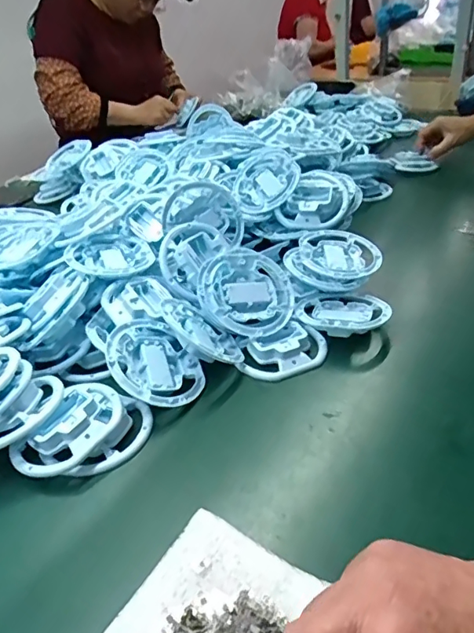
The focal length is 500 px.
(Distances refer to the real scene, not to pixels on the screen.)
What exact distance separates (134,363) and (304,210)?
0.338 metres

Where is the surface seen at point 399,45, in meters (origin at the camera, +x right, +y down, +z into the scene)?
(0.603, -1.009, 1.848)

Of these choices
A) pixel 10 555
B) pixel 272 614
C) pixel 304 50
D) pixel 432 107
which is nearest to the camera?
pixel 272 614

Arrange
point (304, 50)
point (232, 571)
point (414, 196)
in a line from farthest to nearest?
point (304, 50)
point (414, 196)
point (232, 571)

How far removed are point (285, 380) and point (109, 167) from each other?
67.1cm

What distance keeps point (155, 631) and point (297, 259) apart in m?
0.443

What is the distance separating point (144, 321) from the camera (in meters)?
0.546

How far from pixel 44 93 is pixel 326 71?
4.175 ft

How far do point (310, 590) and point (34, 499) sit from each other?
24.0 centimetres

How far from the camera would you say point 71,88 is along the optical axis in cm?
138.8

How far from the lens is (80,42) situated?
4.693 ft

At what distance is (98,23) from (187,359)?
130.4 centimetres

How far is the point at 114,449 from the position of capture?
0.451m

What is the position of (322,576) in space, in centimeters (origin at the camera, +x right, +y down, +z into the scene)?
(5.7, 17.3, 33.2)

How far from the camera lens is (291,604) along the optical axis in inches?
12.35

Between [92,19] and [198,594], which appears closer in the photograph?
[198,594]

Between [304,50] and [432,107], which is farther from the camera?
[304,50]

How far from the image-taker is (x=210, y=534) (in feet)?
1.193

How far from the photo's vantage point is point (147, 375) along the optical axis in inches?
19.79

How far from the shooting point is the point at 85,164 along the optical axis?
1007mm

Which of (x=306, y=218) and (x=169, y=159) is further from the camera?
(x=169, y=159)

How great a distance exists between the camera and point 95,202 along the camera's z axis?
89.9 centimetres

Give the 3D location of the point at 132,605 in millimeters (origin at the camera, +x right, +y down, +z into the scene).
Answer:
(-68, 188, 323)
